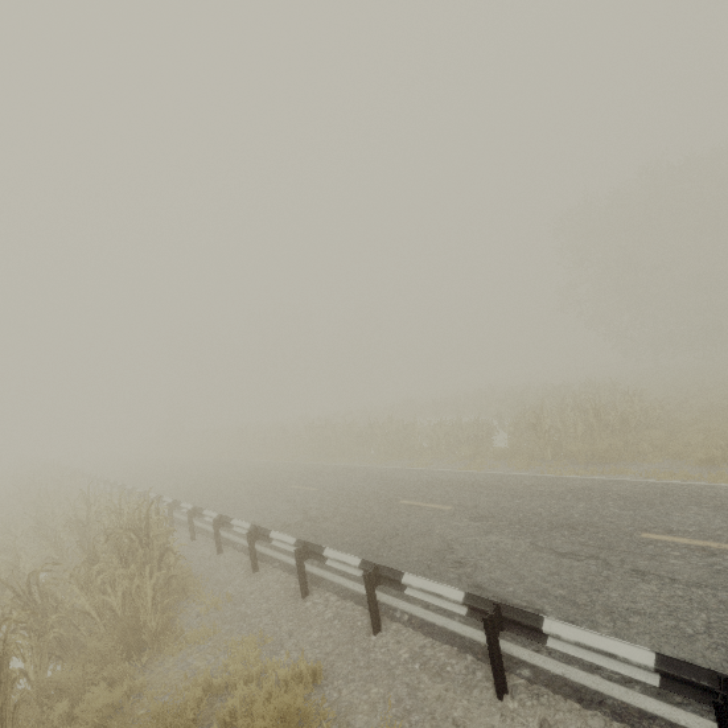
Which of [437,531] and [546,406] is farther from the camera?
[546,406]

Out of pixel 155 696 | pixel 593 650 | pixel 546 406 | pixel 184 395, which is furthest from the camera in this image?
pixel 184 395

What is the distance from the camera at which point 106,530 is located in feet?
29.3

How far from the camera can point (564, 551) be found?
7.18 meters

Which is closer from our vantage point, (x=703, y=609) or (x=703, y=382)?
(x=703, y=609)

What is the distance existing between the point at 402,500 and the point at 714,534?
6.77m

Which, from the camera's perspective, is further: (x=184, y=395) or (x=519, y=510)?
(x=184, y=395)

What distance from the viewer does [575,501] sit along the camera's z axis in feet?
31.0

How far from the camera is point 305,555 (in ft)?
25.6

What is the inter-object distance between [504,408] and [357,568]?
2286cm

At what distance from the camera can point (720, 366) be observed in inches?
1339

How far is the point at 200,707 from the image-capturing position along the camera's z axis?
529cm

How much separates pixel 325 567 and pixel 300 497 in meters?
5.84

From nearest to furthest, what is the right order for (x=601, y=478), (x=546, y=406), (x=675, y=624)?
(x=675, y=624)
(x=601, y=478)
(x=546, y=406)

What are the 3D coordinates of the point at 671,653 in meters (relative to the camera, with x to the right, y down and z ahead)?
(3.32, 3.13, 4.60)

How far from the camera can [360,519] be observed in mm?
10724

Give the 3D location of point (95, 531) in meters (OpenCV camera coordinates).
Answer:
(-7.33, 4.59, 11.48)
